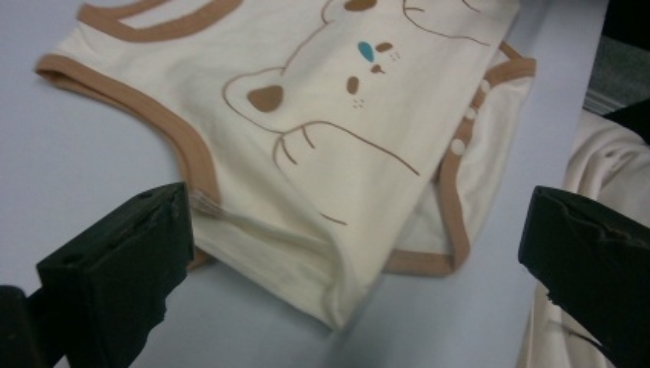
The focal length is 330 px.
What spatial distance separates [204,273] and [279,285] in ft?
0.11

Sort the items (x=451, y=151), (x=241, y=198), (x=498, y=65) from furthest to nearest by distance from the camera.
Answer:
(x=498, y=65) → (x=451, y=151) → (x=241, y=198)

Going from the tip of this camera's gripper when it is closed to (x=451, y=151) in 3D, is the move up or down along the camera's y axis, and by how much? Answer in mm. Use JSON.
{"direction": "up", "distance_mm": 26}

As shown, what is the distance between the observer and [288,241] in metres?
0.15

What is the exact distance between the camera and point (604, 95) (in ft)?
3.60

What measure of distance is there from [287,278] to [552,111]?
7.68 inches

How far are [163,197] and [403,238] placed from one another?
0.368ft

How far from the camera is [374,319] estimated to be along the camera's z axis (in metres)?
0.14

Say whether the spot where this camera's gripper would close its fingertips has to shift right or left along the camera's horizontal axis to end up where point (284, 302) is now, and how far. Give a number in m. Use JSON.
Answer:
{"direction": "left", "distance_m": 0.027}

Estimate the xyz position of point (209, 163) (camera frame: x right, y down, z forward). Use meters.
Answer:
(-0.055, -0.010, 0.159)

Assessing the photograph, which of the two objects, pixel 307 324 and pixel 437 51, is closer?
pixel 307 324

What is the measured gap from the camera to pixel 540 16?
0.26m

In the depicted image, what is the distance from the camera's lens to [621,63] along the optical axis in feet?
3.89

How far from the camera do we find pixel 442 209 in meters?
0.17

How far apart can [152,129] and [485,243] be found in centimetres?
18.0

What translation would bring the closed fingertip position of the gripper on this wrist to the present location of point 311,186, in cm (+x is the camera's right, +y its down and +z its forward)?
(-1.6, -0.7, 5.2)

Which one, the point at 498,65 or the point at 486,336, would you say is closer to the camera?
the point at 486,336

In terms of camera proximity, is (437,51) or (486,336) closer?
(486,336)

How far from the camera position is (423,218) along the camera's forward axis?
16.3 cm

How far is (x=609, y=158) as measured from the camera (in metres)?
0.25

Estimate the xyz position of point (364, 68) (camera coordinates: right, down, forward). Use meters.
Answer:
(0.024, -0.073, 0.209)

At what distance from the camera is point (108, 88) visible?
0.19 meters

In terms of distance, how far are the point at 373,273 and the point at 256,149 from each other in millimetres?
83

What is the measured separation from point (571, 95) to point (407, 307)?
185 mm

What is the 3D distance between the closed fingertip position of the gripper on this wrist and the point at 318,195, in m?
0.05

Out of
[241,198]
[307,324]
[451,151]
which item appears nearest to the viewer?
[307,324]

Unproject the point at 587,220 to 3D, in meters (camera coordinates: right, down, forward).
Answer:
(0.056, 0.008, 0.070)
